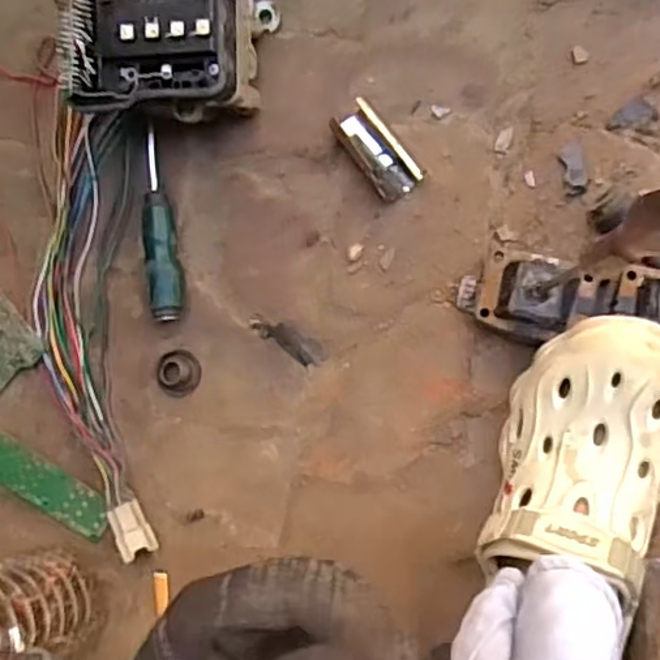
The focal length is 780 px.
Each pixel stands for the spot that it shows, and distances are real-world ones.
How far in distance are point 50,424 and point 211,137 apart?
0.266 meters

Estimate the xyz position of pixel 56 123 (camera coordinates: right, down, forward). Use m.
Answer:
(-0.223, -0.169, 0.635)

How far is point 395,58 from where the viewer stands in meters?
0.581

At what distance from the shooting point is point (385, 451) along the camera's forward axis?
58.3 cm

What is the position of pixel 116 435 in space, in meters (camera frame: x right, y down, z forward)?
(-0.171, 0.084, 0.623)

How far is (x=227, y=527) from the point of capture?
0.615 metres

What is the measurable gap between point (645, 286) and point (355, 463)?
24.1 cm

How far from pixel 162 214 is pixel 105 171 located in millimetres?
69

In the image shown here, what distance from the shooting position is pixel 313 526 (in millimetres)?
594

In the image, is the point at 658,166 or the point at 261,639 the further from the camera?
the point at 658,166

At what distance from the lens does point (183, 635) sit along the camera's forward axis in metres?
0.281

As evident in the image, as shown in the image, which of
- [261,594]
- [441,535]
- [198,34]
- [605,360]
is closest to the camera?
[261,594]

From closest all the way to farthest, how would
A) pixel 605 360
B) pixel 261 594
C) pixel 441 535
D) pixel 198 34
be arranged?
pixel 261 594 → pixel 605 360 → pixel 198 34 → pixel 441 535

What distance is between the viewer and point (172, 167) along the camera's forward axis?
61.0cm

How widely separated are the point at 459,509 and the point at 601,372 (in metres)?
0.170

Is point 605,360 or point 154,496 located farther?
point 154,496

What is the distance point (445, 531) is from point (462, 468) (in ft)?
0.160

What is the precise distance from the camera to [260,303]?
0.603m

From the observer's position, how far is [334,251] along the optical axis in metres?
0.593

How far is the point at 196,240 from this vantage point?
61.4 centimetres

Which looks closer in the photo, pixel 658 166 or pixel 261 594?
pixel 261 594

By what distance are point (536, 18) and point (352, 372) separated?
11.48 inches

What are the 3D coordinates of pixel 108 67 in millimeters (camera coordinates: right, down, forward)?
(-153, -182, 539)
